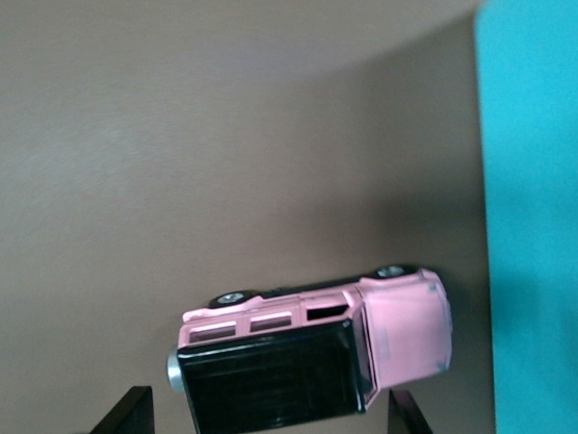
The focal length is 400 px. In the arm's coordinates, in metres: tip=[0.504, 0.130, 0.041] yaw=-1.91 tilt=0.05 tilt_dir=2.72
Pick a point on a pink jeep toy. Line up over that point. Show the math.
Pink jeep toy: at (276, 358)
Where the gripper would land: (274, 398)
Gap right in the image ≈ 0.002 m
Gap up in the image ≈ 0.020 m
Image right, in the arm's axes = (cos(yaw), sin(yaw)) = (cos(-1.91), sin(-1.91)) = (-0.333, -0.943)
Image up, in the arm's axes = (-sin(yaw), cos(yaw)) = (0.943, -0.333)
Move = gap right × image right + gap up × image up = 0.002 × (-0.333, -0.943) + 0.020 × (0.943, -0.333) = (0.018, -0.009) m
Target = tip + move = (0.504, 0.130) + (0.018, -0.009) = (0.522, 0.121) m
Length of the move = √(0.018² + (-0.009)²) = 0.02012 m
Lined up to begin with (within 0.02 m)? 0.02012 ≥ 0.02, so no
